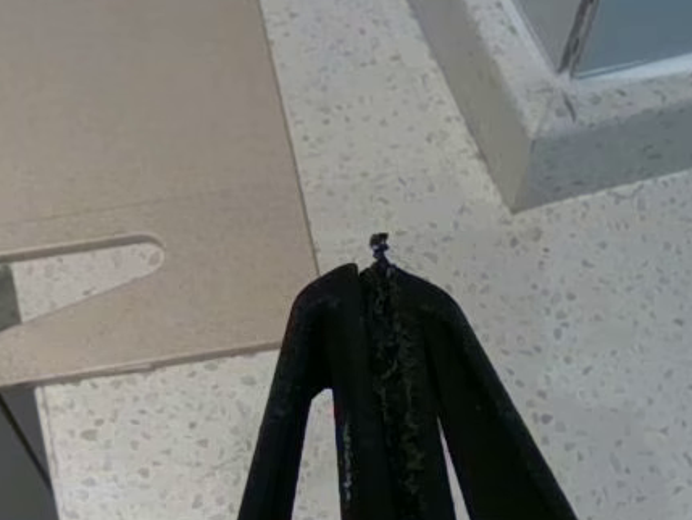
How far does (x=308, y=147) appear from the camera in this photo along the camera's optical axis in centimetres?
38.7

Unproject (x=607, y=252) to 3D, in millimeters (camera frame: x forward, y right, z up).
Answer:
(361, 87, 2)

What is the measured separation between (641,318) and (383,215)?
9.3 cm

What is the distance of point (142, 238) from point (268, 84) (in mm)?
86

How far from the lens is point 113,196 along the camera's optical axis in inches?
14.56

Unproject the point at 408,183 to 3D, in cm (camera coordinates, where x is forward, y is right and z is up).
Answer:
(37.8, 2.1, 2.7)

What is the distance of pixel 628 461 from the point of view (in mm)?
313

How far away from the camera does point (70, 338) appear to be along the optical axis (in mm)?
334

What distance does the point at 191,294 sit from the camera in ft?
1.130

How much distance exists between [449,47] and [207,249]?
12.2cm

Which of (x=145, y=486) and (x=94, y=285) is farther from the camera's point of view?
(x=94, y=285)

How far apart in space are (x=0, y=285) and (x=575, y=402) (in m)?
0.196

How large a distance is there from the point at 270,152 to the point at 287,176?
14 millimetres

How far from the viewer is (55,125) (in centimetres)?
38.9

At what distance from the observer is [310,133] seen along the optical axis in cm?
39.2

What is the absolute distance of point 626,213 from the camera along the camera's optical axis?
0.373 metres

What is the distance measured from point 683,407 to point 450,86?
14.9cm

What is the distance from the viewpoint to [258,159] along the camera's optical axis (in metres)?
0.381

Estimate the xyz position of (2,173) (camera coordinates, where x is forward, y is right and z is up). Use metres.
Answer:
(0.375, -0.127, 0.031)
